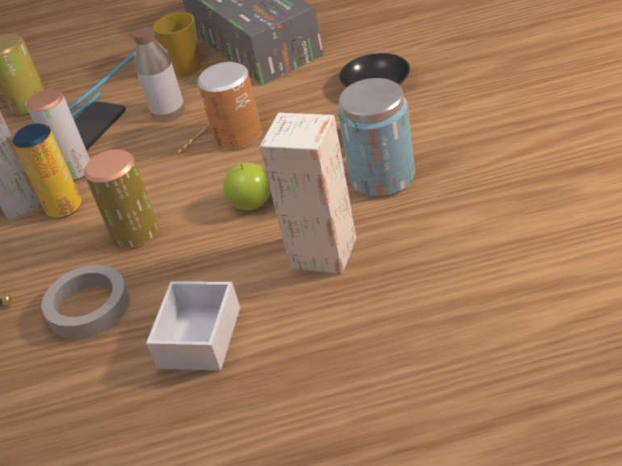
The bowl at [375, 68] is at a depth of 4.7 ft.
The camera sees the cup at [179, 41] at a depth of 4.8 ft.
The tray at [194, 323] is at a depth of 3.5 ft.
The can at [46, 170] and the surface at [322, 207] sit about 1.4 ft from each other.
The can at [46, 170] has a depth from the camera of 4.0 ft.
